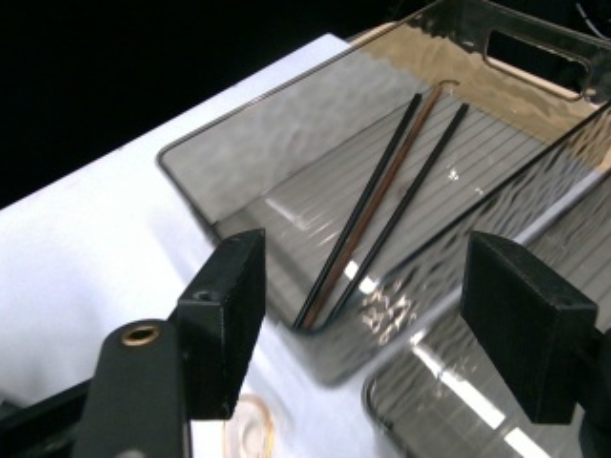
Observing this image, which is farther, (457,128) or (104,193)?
(104,193)

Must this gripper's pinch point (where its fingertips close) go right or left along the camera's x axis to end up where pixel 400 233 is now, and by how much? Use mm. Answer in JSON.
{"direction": "right", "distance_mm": 49}

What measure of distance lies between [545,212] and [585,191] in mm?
86

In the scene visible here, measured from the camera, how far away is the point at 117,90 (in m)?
0.556

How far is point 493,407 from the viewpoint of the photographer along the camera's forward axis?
0.202m

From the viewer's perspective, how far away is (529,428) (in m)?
0.193

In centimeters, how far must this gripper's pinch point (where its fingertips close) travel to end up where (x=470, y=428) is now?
14.2

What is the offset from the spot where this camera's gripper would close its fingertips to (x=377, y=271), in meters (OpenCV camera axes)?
(0.032, 0.021, 0.149)

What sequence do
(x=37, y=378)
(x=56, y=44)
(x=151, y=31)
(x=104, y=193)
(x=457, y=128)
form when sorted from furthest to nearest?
(x=151, y=31) → (x=56, y=44) → (x=104, y=193) → (x=457, y=128) → (x=37, y=378)

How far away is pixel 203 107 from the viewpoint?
403mm

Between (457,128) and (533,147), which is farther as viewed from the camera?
(457,128)

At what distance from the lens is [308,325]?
247mm

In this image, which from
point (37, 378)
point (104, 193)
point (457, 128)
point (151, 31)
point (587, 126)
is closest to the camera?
point (587, 126)

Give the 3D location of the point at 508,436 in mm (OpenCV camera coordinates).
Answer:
(97, 99, 193)

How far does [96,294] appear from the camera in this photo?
29.0cm

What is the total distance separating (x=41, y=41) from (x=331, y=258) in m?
0.436

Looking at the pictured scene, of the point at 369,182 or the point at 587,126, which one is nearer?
the point at 587,126

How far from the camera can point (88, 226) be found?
331 millimetres

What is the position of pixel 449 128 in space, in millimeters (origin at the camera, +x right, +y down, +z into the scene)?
(113, -79, 321)

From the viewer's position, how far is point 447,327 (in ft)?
0.561

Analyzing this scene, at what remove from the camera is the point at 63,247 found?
0.323 m

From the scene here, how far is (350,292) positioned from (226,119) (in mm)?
133

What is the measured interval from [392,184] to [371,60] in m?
0.094

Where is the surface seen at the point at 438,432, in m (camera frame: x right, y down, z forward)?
(0.065, 0.100, 0.200)

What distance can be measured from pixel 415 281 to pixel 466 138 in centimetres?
17.6

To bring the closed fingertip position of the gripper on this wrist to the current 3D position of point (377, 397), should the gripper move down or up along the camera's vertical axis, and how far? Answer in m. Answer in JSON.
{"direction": "down", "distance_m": 0.056}

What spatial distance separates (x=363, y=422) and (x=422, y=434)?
0.029 meters
